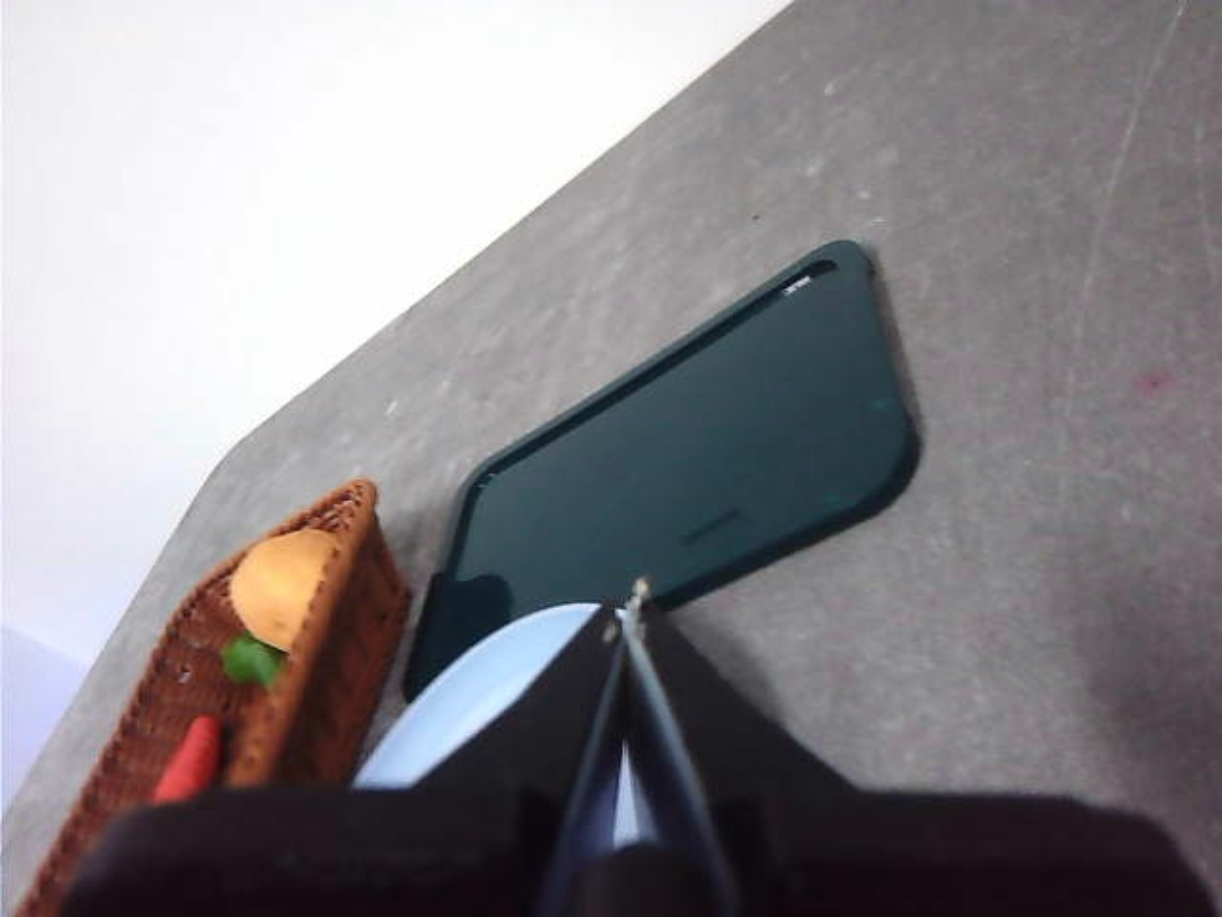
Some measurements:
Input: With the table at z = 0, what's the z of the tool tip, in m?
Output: 0.13 m.
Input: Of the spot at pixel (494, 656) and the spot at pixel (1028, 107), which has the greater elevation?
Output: The spot at pixel (494, 656).
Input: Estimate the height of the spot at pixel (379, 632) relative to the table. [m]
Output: 0.02 m.
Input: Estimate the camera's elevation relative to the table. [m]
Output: 0.21 m.
